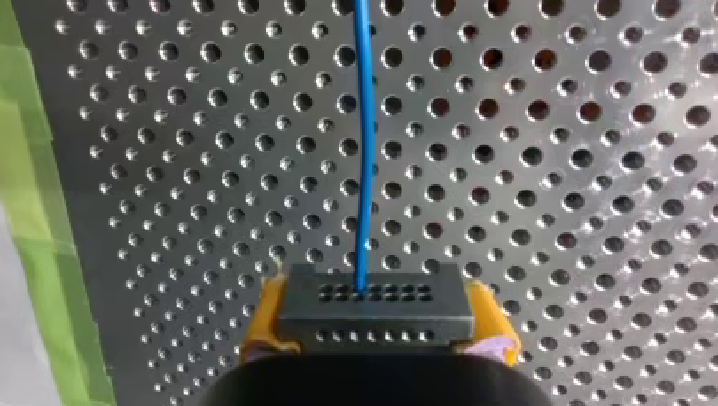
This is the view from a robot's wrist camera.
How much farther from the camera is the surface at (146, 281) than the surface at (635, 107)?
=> Around 9.0 cm.
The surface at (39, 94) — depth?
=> Around 26.5 cm.
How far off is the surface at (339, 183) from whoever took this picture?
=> Around 25.4 cm.
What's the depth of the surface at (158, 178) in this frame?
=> Around 27.5 cm.
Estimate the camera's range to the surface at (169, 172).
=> Around 27.0 cm.
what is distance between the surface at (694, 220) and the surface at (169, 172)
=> Around 24.3 cm.
